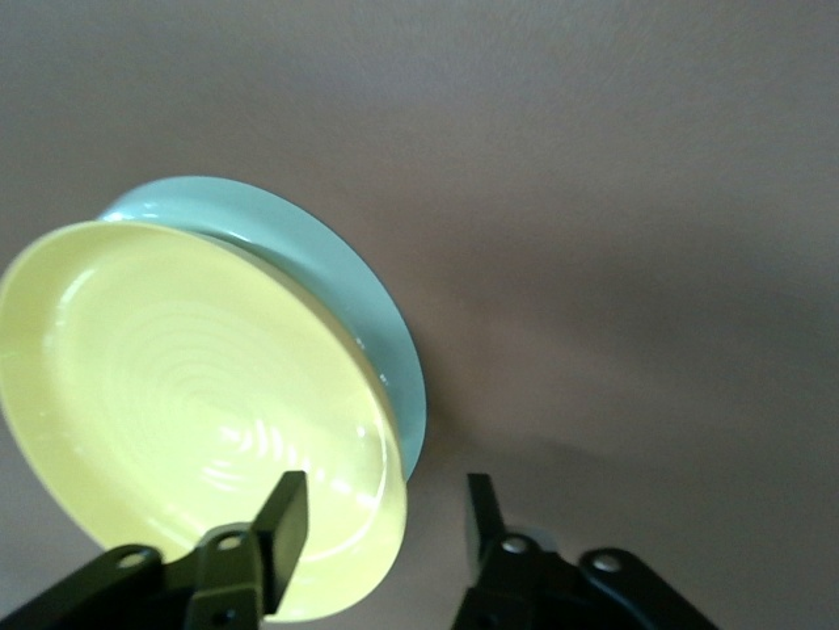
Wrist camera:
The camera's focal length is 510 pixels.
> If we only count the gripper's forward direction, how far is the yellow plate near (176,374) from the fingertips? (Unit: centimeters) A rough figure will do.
Around 6cm to go.
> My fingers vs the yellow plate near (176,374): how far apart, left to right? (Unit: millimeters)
It's 96mm to the left.
